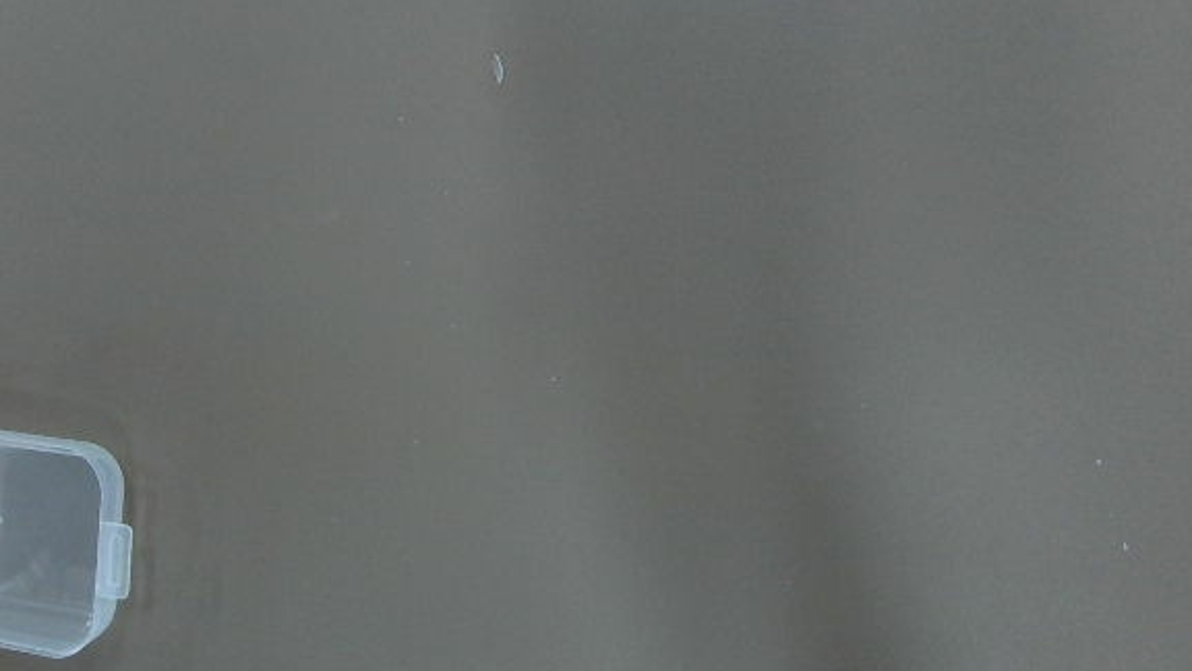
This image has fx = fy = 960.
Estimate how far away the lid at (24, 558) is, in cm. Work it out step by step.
Physical size ≈ 10.2 cm
Edge pixels: (19, 649), (31, 436)
Apparent size = √((31 - 19)² + (649 - 436)²) = 213 px
Distance = focal length × physical size / apparent size = 960 × 10.2 / 213 = 46.0 cm
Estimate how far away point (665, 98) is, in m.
0.403
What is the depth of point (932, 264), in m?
0.374
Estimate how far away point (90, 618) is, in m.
0.468
